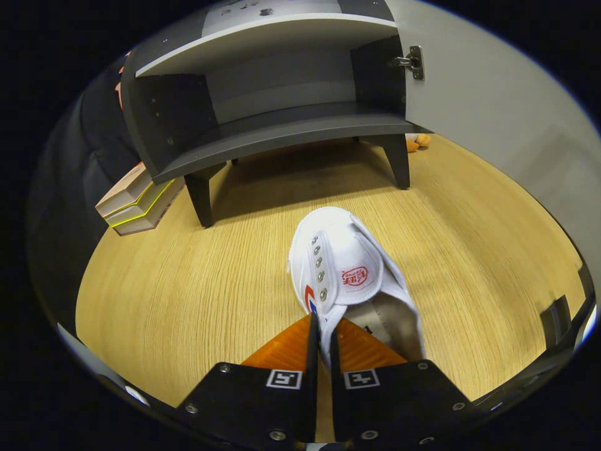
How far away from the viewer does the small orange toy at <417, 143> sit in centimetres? approximately 41.0 cm
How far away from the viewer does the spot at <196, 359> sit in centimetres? approximately 15.6 cm
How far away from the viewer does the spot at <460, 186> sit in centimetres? approximately 28.4 cm
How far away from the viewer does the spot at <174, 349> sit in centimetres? approximately 16.7 cm
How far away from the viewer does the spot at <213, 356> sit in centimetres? approximately 15.8 cm
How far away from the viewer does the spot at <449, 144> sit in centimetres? approximately 44.7 cm
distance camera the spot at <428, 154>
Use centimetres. approximately 39.8 cm
